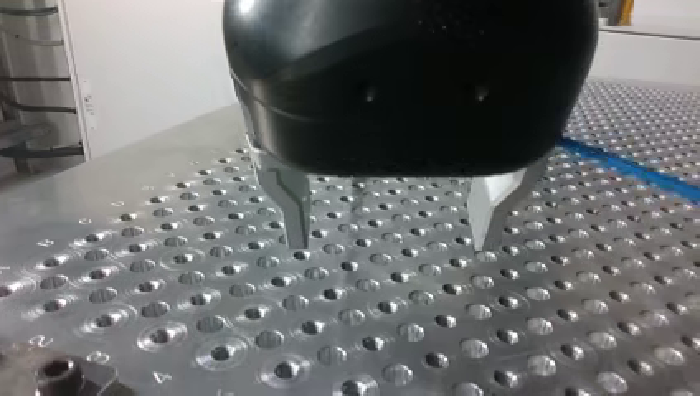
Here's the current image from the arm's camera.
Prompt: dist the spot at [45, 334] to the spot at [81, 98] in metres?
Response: Roughly 1.592 m

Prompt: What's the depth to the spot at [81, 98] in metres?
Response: Roughly 1.510 m

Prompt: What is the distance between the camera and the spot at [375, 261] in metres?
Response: Roughly 0.202 m

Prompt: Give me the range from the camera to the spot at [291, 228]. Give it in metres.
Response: Roughly 0.163 m

